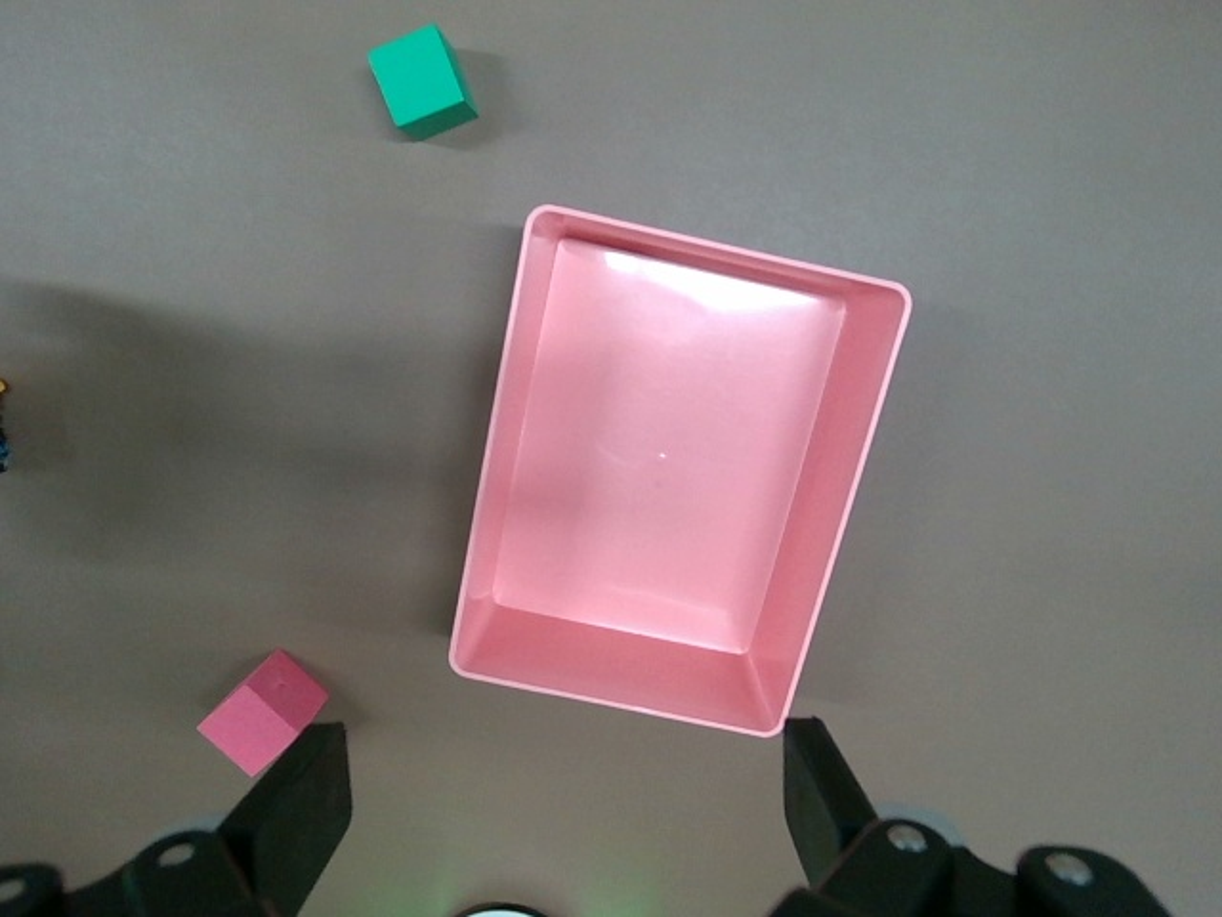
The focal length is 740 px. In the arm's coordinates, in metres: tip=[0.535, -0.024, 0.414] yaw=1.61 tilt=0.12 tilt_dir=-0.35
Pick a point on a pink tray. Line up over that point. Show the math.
Pink tray: pixel (694, 383)
Going straight down, the gripper lands at: (619, 418)
Offset right in the image ≈ 0.057 m
Offset up in the image ≈ 0.027 m
Image right, in the arm's axes = (cos(yaw), sin(yaw)) = (cos(1.61), sin(1.61)) = (-0.039, 0.999)
Image up, in the arm's axes = (-sin(yaw), cos(yaw)) = (-0.999, -0.039)
Move = offset right × image right + offset up × image up = 0.057 × (-0.039, 0.999) + 0.027 × (-0.999, -0.039) = (-0.029, 0.056) m
New position = tip + move = (0.535, -0.024) + (-0.029, 0.056) = (0.506, 0.032) m
Length of the move = √((-0.029)² + 0.056²) = 0.063 m
Already lined up (within 0.02 m)? 0.063 ≥ 0.02, so no
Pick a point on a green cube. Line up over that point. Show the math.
Green cube: pixel (417, 71)
Going straight down, the gripper lands at: (619, 418)
Offset right in the image ≈ -0.124 m
Offset up in the image ≈ 0.234 m
Image right, in the arm's axes = (cos(yaw), sin(yaw)) = (cos(1.61), sin(1.61)) = (-0.039, 0.999)
Image up, in the arm's axes = (-sin(yaw), cos(yaw)) = (-0.999, -0.039)
Move = offset right × image right + offset up × image up = -0.124 × (-0.039, 0.999) + 0.234 × (-0.999, -0.039) = (-0.229, -0.133) m
New position = tip + move = (0.535, -0.024) + (-0.229, -0.133) = (0.306, -0.157) m
Length of the move = √((-0.229)² + (-0.133)²) = 0.265 m
Already lined up (within 0.02 m)? 0.265 ≥ 0.02, so no
